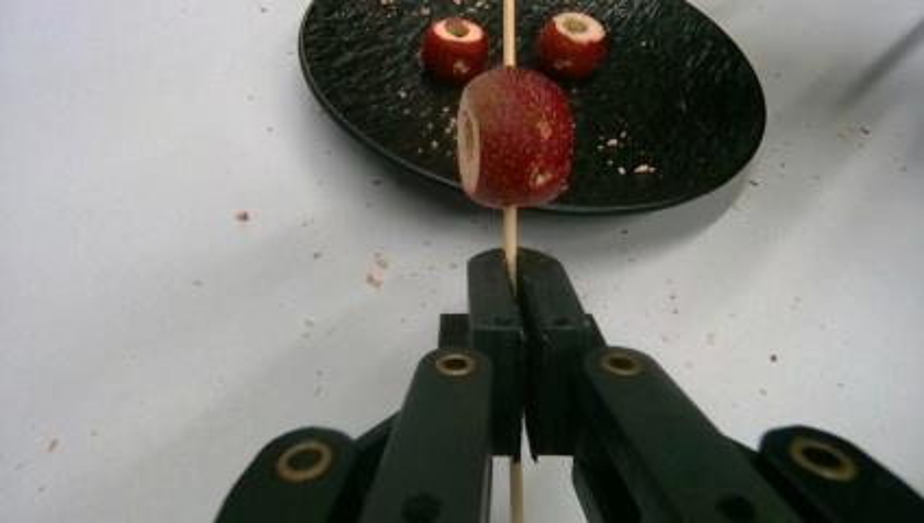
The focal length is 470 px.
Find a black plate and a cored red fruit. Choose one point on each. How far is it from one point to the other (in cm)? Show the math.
Black plate: at (667, 110), depth ≈ 21.5 cm
Cored red fruit: at (515, 136), depth ≈ 8.0 cm
Offset across the image ≈ 9.8 cm
Depth offset = 21.5 - 8.0 = 13.5 cm
Straight-line distance = sqrt(offset across the image^2 + depth offset^2) = sqrt(9.8^2 + 13.5^2) = 16.7 cm
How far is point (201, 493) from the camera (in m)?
0.118
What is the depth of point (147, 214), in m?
0.166
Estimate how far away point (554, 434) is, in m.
0.077
